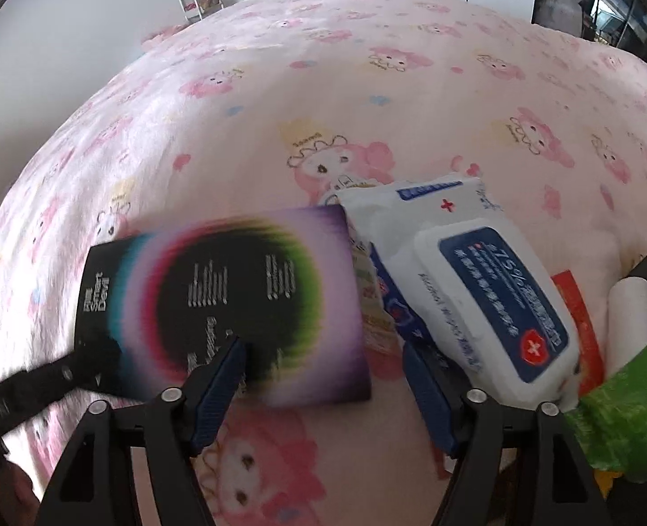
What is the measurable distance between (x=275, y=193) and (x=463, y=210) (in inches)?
4.52

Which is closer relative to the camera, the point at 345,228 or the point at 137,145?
the point at 345,228

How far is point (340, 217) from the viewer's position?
145mm

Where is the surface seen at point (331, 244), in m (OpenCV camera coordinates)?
(0.004, -0.009, 0.139)

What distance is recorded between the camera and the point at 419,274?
11.0cm

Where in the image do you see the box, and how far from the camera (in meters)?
[238,301], 0.129 meters

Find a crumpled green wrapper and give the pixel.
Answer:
(632, 413)

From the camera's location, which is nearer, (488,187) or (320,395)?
(320,395)

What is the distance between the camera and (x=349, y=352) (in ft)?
0.381

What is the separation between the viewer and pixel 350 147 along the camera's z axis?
0.195 m

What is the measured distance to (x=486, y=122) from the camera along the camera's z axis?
0.660 feet

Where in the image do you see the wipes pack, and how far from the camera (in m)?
(475, 292), 0.101 m

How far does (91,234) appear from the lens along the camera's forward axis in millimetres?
174

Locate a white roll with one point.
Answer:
(632,319)

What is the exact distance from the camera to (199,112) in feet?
0.755

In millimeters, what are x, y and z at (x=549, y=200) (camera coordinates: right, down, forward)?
(178, -50, 160)

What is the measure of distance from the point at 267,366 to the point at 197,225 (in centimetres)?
9.0

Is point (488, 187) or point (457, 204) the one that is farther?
point (488, 187)

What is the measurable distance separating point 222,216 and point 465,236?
0.468 feet

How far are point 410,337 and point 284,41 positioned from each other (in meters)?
0.461

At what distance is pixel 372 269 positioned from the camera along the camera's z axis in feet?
0.484
